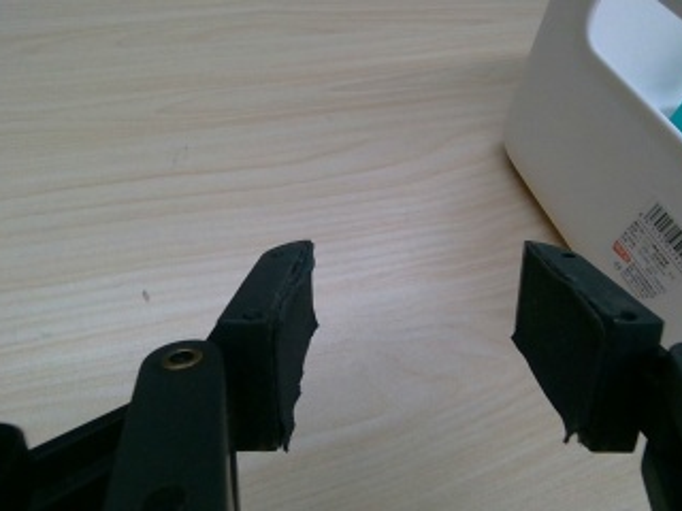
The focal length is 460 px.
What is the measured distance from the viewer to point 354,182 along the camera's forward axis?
0.240 metres

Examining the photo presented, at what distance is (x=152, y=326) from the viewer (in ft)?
0.623

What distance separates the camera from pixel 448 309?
0.657ft

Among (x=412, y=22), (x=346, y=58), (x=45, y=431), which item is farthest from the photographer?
(x=412, y=22)

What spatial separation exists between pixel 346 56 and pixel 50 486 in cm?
29.0

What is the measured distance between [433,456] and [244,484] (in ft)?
0.220

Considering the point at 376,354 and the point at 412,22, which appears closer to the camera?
the point at 376,354

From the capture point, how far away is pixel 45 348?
18.3 centimetres

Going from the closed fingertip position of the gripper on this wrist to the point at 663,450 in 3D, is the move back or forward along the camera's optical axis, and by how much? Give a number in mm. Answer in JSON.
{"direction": "back", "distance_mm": 48}

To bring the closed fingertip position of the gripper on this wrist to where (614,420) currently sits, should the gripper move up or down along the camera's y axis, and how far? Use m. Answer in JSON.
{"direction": "down", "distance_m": 0.020}

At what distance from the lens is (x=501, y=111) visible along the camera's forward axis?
28.0 cm

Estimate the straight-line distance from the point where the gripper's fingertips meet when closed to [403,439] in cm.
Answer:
8.3

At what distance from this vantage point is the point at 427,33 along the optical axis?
12.81 inches

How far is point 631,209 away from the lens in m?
0.167

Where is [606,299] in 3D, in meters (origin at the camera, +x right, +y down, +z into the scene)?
(0.046, 0.008, 0.076)

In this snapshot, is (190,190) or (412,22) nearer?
(190,190)

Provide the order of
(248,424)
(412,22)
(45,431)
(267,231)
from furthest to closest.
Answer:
(412,22)
(267,231)
(45,431)
(248,424)

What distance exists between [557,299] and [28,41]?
1.094ft

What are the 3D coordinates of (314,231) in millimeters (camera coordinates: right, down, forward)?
(-12, -12, 221)

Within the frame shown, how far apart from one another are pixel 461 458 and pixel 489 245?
3.97 inches

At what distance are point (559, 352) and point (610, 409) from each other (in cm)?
1.4

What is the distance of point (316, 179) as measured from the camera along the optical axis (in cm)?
23.9

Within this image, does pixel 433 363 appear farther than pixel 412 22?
No

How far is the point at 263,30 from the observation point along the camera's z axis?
0.312 meters

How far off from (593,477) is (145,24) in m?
0.350

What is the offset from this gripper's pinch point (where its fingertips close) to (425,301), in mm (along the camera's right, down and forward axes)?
(19, 13, 90)

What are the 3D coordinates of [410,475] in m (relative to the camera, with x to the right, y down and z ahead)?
(0.025, 0.078, 0.162)
